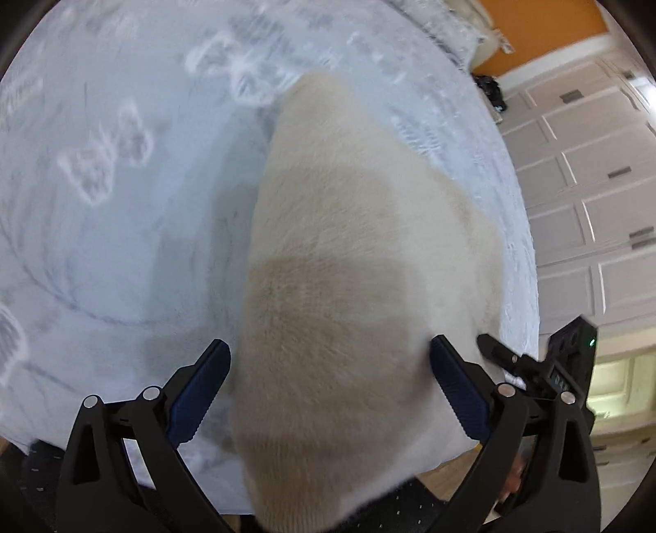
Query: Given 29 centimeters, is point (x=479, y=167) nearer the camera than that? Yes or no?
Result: No
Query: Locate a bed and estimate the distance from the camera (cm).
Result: (x=122, y=245), 10 centimeters
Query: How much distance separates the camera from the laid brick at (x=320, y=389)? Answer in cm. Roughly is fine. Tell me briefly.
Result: This image doesn't seem to have a laid brick in it.
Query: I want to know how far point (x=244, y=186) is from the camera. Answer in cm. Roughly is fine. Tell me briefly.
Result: From the viewpoint of this photo, point (x=244, y=186) is 14 centimeters away.
